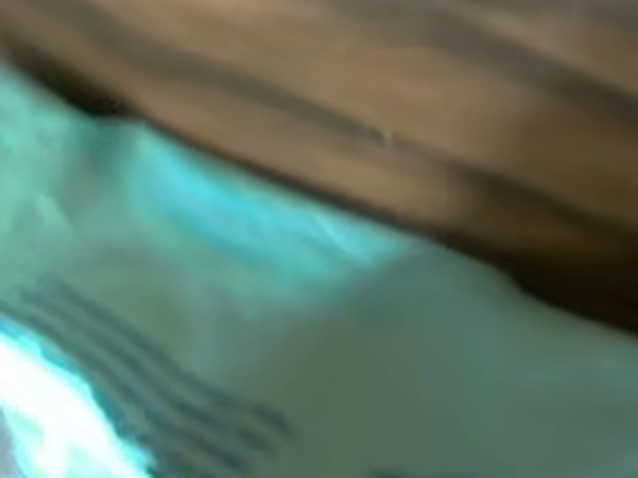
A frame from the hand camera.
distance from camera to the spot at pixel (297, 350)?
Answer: Around 0.100 meters.
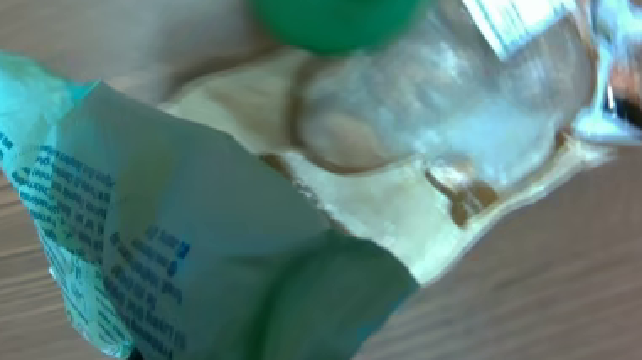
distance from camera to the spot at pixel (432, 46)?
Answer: Around 0.247 meters.
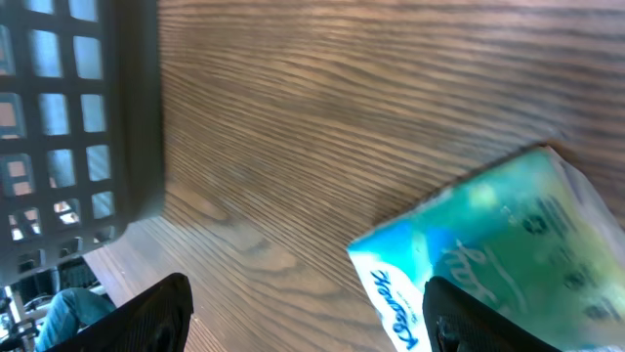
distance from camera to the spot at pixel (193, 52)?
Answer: Around 0.218 meters.
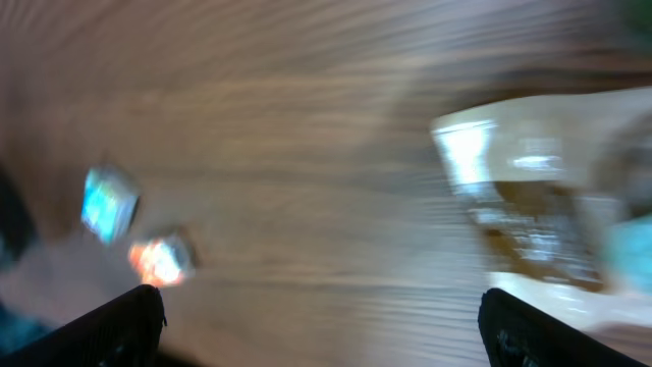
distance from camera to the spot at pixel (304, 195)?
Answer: Around 0.266 meters.
